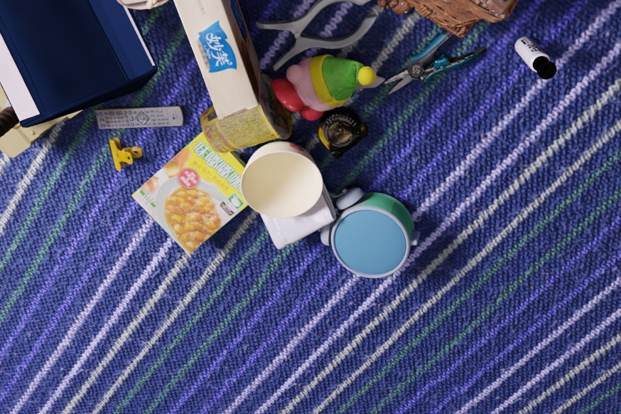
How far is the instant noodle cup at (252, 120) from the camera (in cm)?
93.8
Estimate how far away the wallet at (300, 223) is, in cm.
101.1
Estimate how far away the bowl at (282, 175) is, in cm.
96.1
